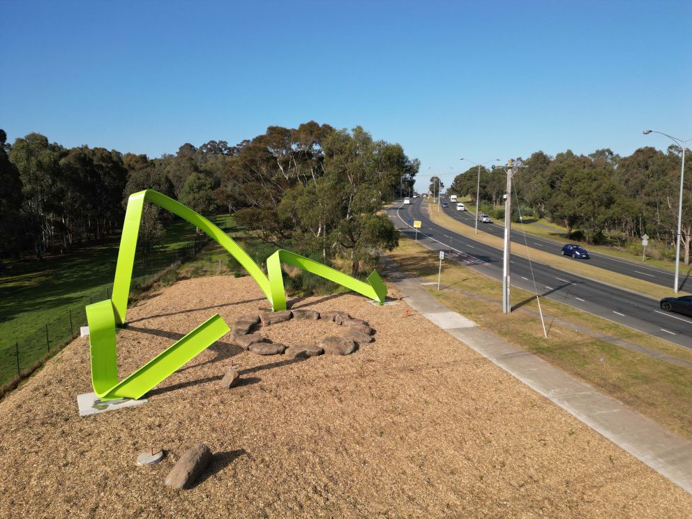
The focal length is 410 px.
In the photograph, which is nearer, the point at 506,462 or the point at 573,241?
the point at 506,462

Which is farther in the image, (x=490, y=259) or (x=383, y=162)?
(x=490, y=259)

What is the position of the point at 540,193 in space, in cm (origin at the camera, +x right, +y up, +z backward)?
(3444, 1169, -7350)

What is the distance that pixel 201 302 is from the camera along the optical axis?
72.1ft

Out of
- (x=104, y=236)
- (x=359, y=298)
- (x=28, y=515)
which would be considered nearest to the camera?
(x=28, y=515)

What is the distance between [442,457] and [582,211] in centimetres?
5035

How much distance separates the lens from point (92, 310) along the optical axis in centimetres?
1123

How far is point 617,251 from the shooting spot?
47.5 m

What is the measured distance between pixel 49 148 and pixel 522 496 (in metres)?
51.9

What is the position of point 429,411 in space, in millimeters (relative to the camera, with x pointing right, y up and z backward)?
(2226, -4051, -11070)

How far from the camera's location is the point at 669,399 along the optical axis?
11992 mm

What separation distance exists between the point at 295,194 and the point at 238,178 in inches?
729

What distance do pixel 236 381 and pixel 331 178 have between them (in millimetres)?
15596

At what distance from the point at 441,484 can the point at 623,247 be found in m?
52.2

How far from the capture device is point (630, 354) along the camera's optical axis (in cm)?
1552

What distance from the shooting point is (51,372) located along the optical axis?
13469mm

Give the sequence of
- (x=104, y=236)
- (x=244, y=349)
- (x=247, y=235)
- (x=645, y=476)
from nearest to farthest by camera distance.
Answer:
(x=645, y=476) → (x=244, y=349) → (x=247, y=235) → (x=104, y=236)

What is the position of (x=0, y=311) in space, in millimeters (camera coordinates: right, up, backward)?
(-19775, -2973, -23719)

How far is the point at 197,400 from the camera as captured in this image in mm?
11484

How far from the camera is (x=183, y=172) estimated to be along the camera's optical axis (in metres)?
77.6

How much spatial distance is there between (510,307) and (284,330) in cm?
1153

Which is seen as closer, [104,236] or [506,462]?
[506,462]

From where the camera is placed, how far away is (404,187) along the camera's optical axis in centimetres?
3847
